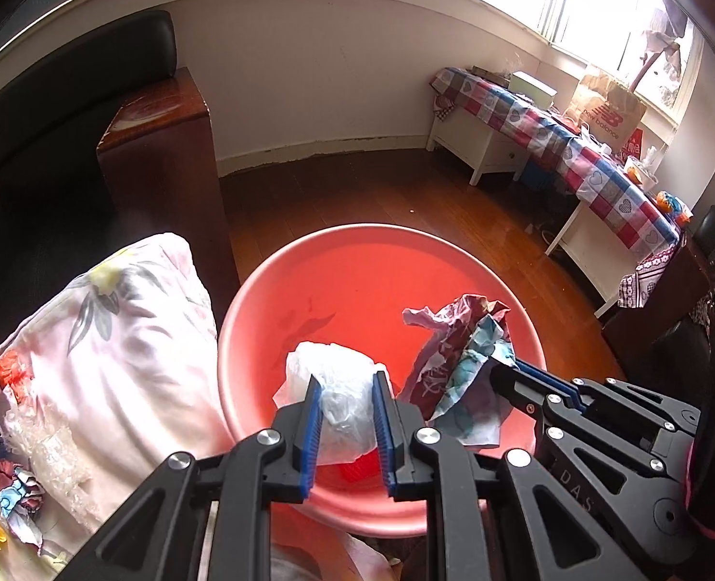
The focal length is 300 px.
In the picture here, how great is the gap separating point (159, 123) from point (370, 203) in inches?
34.85

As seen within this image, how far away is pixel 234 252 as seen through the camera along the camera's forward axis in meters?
0.878

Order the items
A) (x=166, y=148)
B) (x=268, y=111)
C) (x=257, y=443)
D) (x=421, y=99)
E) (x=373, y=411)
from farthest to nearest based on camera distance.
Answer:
1. (x=421, y=99)
2. (x=268, y=111)
3. (x=166, y=148)
4. (x=373, y=411)
5. (x=257, y=443)

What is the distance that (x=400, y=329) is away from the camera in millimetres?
327

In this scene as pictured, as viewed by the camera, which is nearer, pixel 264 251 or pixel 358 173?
pixel 264 251

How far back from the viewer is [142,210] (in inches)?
14.38

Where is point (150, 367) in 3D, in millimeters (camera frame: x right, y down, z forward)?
(-147, 53, 169)

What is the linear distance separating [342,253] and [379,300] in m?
0.078

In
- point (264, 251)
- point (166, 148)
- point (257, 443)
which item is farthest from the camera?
point (264, 251)

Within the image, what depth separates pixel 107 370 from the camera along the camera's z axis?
163mm

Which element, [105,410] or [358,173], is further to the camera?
[358,173]

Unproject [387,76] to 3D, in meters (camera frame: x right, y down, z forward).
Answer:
(0.143, -0.988, 1.097)

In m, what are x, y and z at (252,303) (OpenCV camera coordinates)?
(-0.070, 0.008, 0.189)

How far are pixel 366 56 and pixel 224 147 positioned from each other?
0.720 m

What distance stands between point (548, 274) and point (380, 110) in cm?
106.4

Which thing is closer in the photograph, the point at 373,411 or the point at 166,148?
the point at 373,411

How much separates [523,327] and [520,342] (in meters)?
0.013

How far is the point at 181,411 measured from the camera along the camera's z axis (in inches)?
6.14

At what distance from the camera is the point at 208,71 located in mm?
749

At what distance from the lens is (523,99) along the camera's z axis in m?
0.971

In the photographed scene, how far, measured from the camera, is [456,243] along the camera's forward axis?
3.426ft

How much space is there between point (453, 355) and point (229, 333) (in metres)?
0.128

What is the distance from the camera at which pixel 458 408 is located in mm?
148
